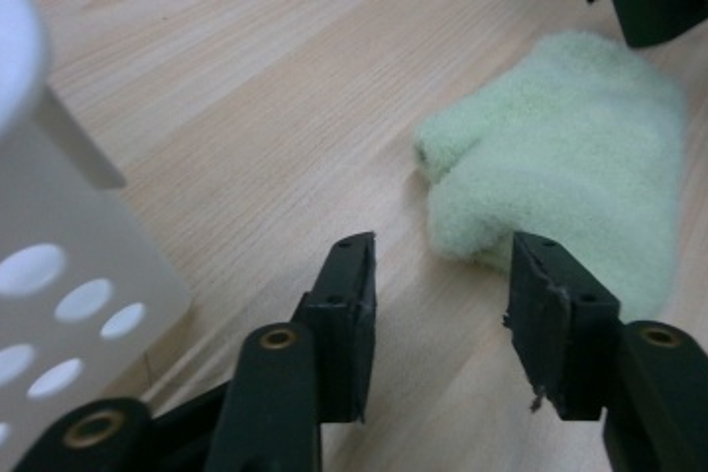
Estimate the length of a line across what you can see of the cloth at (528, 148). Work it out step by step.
Physical size ≈ 7.1 cm
Endpoints: (432, 115), (677, 201)
Apparent size = √((677 − 432)² + (201 − 115)²) = 260 px
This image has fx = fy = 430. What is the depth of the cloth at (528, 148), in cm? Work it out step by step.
Distance from the camera = focal length × physical size ÷ apparent size = 430 × 7.1 ÷ 260 = 11.7 cm
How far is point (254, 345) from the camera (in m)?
0.07
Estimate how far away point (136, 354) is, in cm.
10.1
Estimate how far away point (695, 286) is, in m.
0.13
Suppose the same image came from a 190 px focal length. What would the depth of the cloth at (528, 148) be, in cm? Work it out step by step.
Distance from the camera = focal length × physical size ÷ apparent size = 190 × 7.1 ÷ 260 = 5.2 cm
